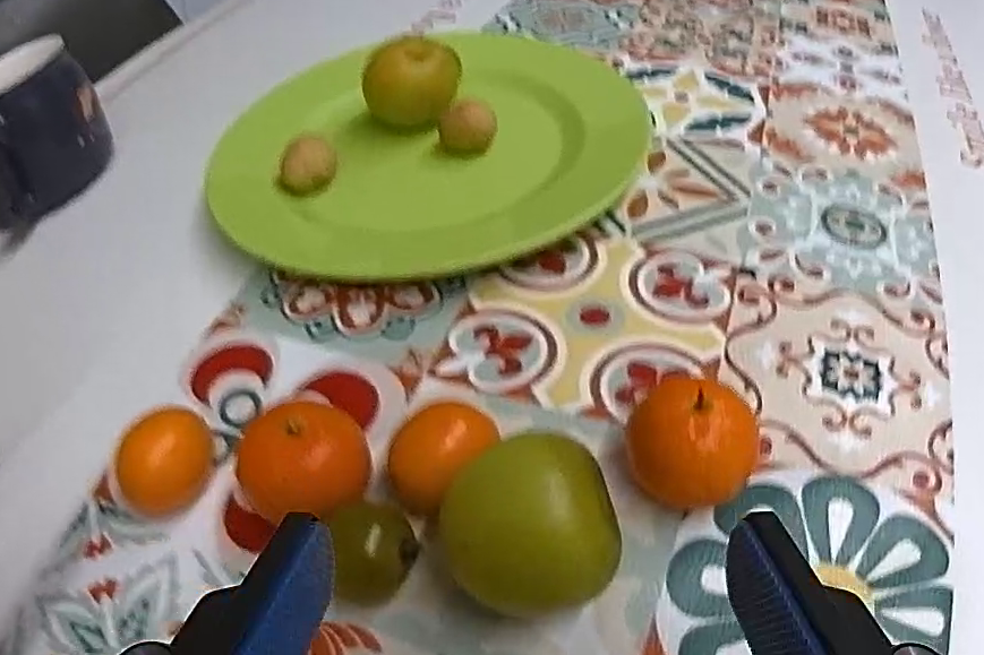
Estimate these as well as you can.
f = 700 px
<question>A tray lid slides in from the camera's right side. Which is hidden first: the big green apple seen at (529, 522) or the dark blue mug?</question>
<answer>The big green apple.</answer>
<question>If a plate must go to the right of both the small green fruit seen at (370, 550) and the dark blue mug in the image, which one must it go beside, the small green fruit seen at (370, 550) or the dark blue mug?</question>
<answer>The small green fruit.</answer>
